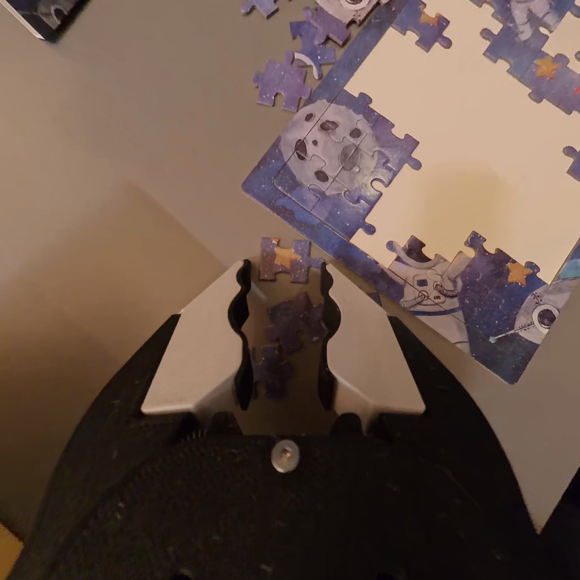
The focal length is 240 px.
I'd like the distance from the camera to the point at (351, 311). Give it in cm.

~9.7cm

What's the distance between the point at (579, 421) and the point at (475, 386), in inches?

~2.8in

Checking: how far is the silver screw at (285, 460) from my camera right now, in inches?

~2.1in

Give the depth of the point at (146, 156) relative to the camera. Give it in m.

~0.154m

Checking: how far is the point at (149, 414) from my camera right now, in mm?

~62mm

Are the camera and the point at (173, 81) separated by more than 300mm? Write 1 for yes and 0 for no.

0

